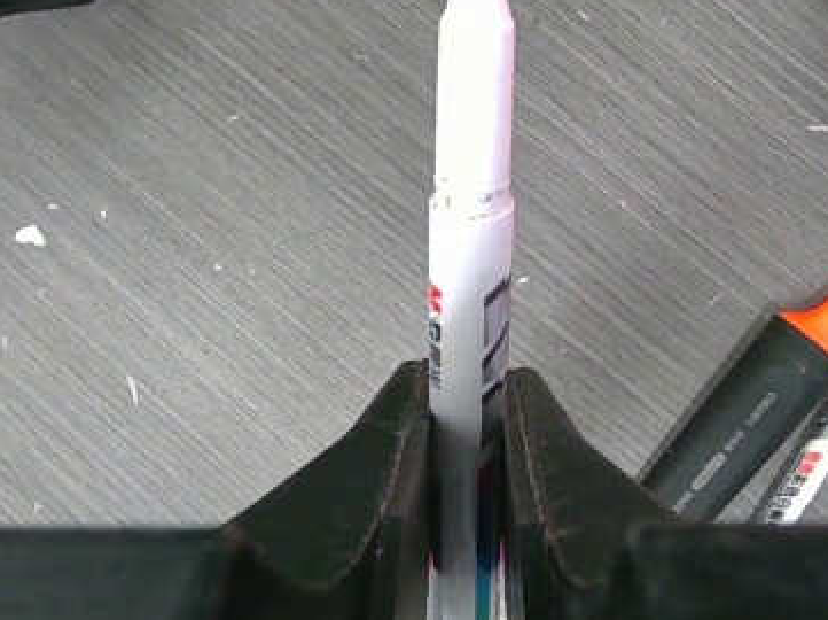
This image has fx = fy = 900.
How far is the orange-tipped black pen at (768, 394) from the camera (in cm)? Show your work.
Actual span ≈ 2.7 cm
Edges: (736, 364), (801, 425)
Apparent span = √((801 − 736)² + (425 − 364)²) = 89 px
Distance from the camera = focal length × actual span / apparent span = 900 × 2.7 / 89 = 27.3 cm
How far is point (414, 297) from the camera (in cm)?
30.0
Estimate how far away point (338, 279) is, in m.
0.30
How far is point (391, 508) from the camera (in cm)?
8.6
